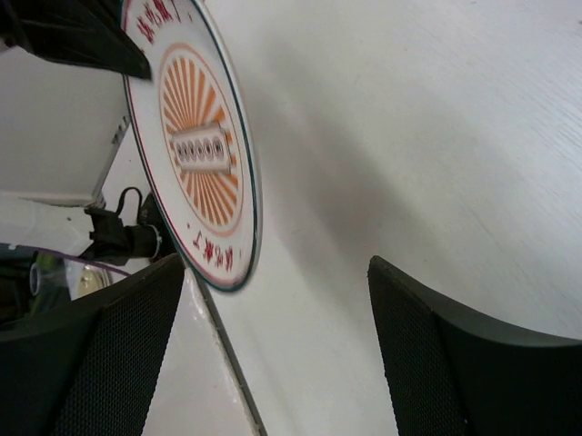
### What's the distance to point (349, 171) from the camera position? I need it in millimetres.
It's about 400 mm away.

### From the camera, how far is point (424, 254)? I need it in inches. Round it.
Depth: 13 in.

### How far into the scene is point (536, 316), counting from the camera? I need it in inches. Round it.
I'd estimate 11 in.

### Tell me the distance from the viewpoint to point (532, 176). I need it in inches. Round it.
Maybe 11 in.

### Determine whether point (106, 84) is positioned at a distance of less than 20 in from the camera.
No

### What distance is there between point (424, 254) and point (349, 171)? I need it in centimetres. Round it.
I'd say 12 cm.

